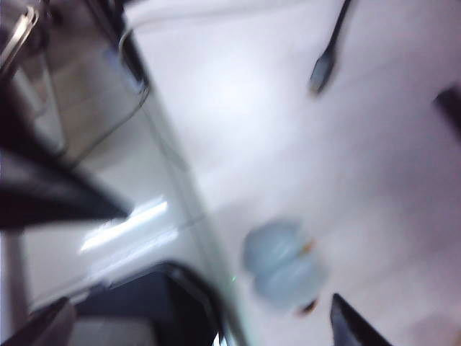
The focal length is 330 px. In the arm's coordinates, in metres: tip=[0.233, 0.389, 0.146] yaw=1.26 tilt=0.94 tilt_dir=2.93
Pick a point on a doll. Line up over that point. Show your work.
Doll: at (284, 266)
Spot straight below the gripper: (247, 303)
Gap right in the image ≈ 0.024 m
Gap up in the image ≈ 0.015 m
Image right, in the arm's axes = (cos(yaw), sin(yaw)) = (cos(1.26), sin(1.26)) = (0.306, 0.952)
Image up, in the arm's axes = (-sin(yaw), cos(yaw)) = (-0.952, 0.306)
Move = gap right × image right + gap up × image up = 0.024 × (0.306, 0.952) + 0.015 × (-0.952, 0.306) = (-0.007, 0.027) m
Goal = tip + move = (0.233, 0.389) + (-0.007, 0.027) = (0.226, 0.416) m
Distance to move = √((-0.007)² + 0.027²) = 0.028 m
Already lined up (within 0.02 m)? 0.028 ≥ 0.02, so no
